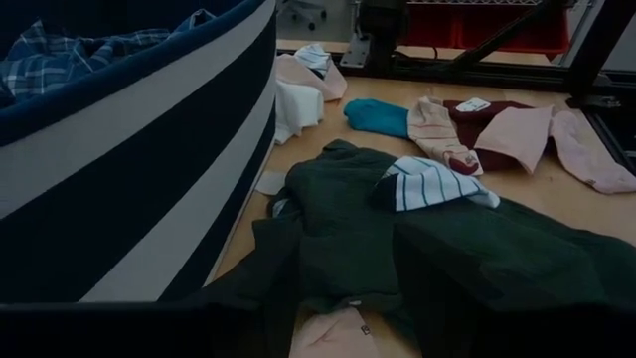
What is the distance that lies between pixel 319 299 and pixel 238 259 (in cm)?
11.1

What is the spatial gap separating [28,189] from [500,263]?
320 mm

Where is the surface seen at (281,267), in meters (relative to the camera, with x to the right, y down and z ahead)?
(-0.009, 0.019, 0.073)

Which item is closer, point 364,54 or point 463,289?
point 463,289

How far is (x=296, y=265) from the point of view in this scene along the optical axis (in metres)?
0.093

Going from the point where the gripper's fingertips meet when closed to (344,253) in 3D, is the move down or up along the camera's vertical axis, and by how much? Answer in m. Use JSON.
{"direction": "down", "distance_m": 0.047}

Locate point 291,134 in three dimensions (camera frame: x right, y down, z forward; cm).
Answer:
(-4.5, -7.5, 50.4)

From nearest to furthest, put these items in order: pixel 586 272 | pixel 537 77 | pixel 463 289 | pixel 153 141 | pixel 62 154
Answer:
1. pixel 463 289
2. pixel 62 154
3. pixel 153 141
4. pixel 586 272
5. pixel 537 77

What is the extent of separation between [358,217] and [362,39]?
53.0 centimetres

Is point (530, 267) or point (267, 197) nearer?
point (530, 267)

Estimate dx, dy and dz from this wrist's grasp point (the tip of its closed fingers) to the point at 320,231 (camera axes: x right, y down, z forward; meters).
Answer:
(-0.010, 0.028, 0.207)

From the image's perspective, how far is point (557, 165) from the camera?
1.458 ft

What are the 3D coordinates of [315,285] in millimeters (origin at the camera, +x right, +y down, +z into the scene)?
(-5, 93, 290)

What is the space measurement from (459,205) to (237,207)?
236 millimetres

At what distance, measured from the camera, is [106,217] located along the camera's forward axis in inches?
6.10

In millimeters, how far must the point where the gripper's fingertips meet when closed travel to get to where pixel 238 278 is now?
51

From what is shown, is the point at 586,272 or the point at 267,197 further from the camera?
the point at 267,197

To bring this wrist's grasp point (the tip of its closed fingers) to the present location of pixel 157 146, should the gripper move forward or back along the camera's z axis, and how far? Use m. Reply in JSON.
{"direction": "forward", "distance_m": 0.062}

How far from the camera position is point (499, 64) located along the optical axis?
0.647 metres

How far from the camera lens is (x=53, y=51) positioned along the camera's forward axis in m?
0.341

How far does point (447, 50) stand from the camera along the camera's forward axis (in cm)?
74.6

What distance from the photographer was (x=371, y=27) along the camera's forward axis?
0.601m

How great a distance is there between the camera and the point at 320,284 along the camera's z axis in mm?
289

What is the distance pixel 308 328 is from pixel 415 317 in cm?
22.1

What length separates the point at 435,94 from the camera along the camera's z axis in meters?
0.601

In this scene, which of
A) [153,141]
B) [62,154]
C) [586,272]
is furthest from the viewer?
[586,272]

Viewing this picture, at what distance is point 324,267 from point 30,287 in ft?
0.675
